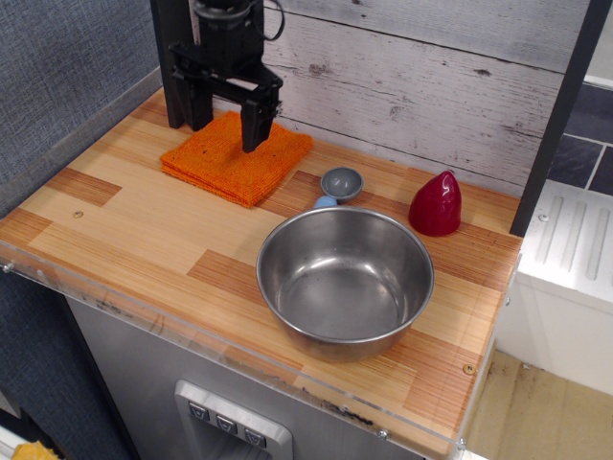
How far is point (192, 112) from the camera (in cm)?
47.9
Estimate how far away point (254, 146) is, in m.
0.47
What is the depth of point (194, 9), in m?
0.41
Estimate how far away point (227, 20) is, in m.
0.40
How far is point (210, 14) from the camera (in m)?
0.40
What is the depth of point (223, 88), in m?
0.45
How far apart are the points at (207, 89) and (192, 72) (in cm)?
1.8
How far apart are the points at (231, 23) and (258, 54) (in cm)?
5.4
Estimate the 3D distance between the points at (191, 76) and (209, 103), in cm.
3.7
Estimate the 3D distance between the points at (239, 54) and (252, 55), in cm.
1.8
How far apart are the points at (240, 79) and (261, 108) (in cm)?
2.7
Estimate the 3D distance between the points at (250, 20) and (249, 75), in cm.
3.9
